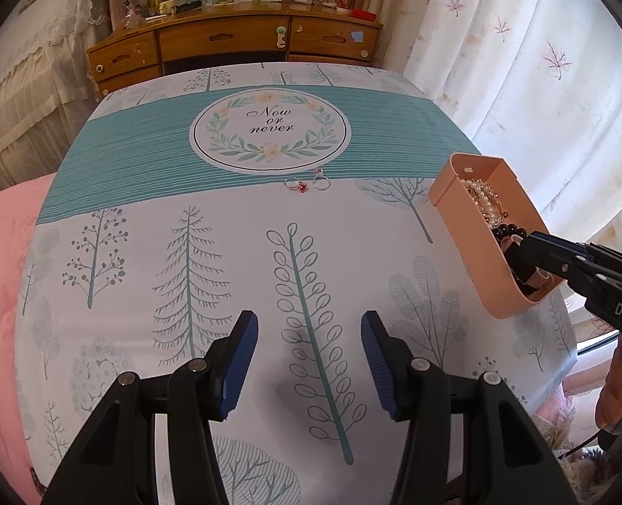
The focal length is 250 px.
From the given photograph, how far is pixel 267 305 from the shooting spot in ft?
0.586

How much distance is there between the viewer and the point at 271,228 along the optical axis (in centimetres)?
21.0

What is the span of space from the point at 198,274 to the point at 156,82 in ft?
1.451

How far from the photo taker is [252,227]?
0.209 meters

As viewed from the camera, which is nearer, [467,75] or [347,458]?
[347,458]

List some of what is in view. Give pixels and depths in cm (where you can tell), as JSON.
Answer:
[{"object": "pink stone", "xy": [320, 179], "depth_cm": 24.6}, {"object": "pink quilt", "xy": [7, 255]}, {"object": "peach plastic tray", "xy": [448, 193], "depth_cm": 22.4}, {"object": "red stone", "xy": [301, 186], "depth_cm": 23.8}]

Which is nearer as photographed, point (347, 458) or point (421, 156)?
point (347, 458)

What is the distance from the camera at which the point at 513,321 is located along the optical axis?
0.634ft

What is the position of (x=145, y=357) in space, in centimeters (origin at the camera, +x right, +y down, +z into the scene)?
(-12.1, 7.8, 14.5)

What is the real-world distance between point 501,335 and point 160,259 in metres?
0.319

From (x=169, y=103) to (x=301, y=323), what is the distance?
0.378m

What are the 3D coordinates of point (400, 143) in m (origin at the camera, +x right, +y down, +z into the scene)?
(0.119, -0.146, 0.301)

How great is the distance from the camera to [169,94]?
0.316 metres

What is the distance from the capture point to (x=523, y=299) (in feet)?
0.507

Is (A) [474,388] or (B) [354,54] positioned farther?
(B) [354,54]

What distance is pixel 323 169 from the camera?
0.254 meters

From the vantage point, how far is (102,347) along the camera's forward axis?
140 millimetres

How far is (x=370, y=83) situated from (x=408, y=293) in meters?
0.411
